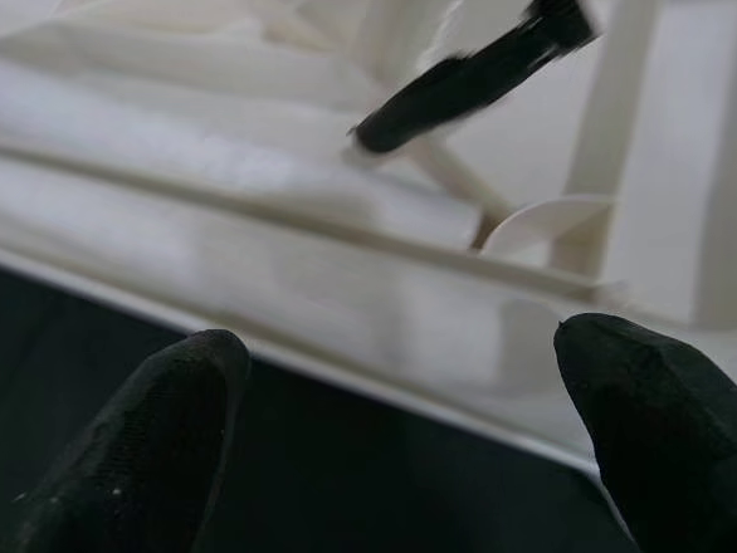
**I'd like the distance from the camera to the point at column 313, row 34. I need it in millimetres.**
It's about 222 millimetres away.

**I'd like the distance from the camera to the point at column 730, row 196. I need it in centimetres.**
About 19.0 centimetres from the camera.

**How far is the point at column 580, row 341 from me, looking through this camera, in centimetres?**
It's roughly 9.2 centimetres from the lens.

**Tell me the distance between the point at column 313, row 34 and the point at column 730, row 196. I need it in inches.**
It's about 7.0 inches.

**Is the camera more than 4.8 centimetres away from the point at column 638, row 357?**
yes

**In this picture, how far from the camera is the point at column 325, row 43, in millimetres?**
I'd say 219 millimetres.

